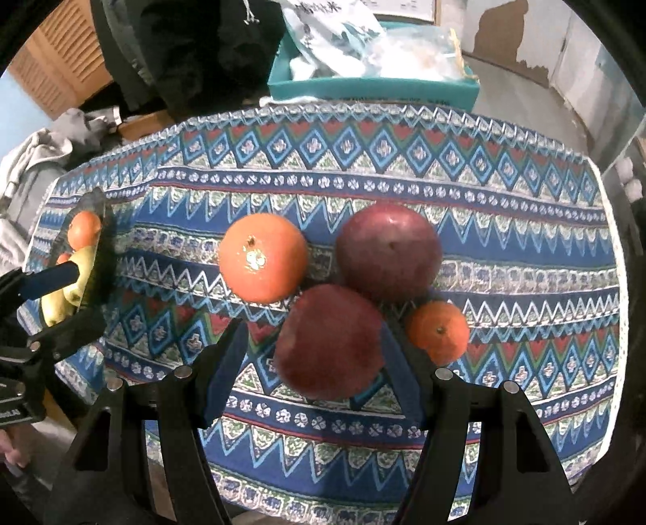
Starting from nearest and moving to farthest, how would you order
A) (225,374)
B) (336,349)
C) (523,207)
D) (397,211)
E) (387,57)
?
(225,374)
(336,349)
(397,211)
(523,207)
(387,57)

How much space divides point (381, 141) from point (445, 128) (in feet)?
0.252

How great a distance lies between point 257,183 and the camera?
0.237 metres

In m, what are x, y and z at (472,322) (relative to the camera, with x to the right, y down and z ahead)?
(0.131, 0.050, 0.169)

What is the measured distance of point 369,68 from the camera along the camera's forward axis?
1.059ft

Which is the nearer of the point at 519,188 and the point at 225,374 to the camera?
the point at 225,374

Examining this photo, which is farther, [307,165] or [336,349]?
[307,165]

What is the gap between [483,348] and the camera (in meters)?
0.159

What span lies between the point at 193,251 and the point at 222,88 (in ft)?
1.845

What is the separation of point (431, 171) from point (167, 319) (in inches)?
11.25

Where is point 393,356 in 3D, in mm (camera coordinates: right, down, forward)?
(32, 38, 91)

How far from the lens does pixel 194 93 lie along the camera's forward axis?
424 mm

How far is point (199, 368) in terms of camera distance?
75 millimetres

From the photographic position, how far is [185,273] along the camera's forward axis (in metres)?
0.212

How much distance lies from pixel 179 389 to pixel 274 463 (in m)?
0.138

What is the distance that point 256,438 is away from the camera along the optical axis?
15.6cm

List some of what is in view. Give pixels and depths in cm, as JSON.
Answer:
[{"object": "dark red apple", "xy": [387, 250], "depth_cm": 14.1}, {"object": "small orange", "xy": [437, 330], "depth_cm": 13.7}]

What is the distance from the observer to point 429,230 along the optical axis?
145 mm
